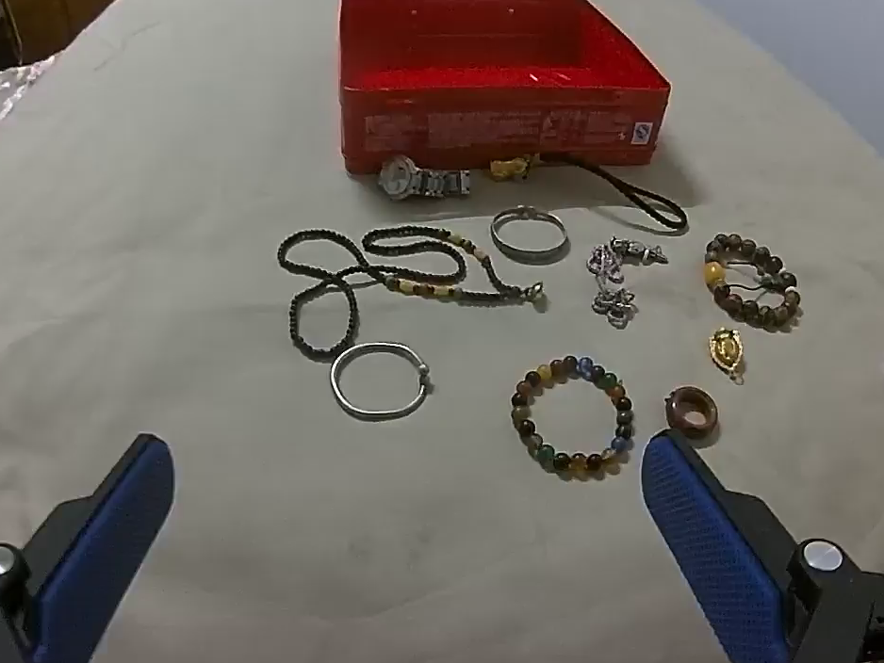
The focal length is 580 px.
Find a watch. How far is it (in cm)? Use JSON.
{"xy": [401, 179], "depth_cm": 38.8}
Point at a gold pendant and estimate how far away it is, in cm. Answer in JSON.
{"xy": [726, 349], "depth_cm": 29.1}
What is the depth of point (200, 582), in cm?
20.8
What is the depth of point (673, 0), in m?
0.79
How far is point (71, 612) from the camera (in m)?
0.06
